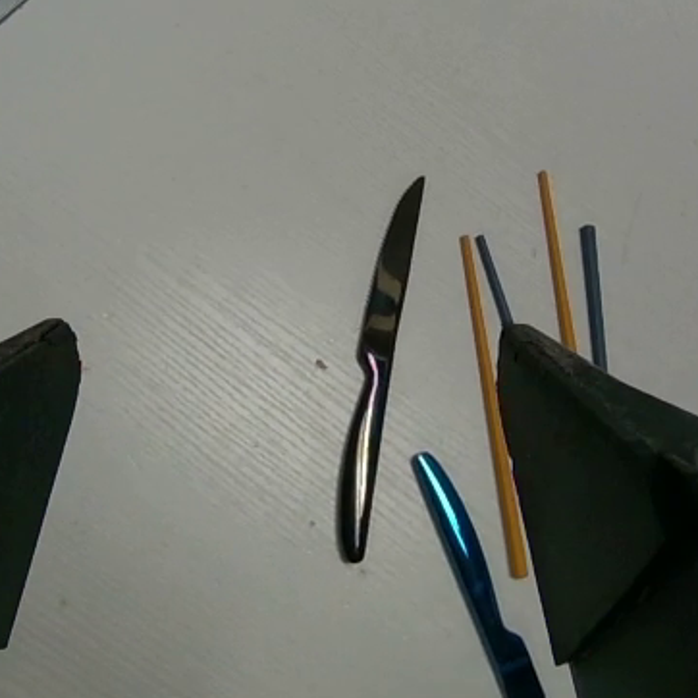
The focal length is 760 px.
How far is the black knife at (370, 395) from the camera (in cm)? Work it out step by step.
True span ~ 20.1 cm
Edge pixels: (344, 559), (402, 195)
Apparent span = sqrt((402 - 344)**2 + (559 - 195)**2) = 369 px
Depth = focal length * true span / apparent span = 760 * 20.1 / 369 = 41.4 cm
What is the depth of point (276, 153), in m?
0.435
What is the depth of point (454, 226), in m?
0.449
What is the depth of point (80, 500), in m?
0.352
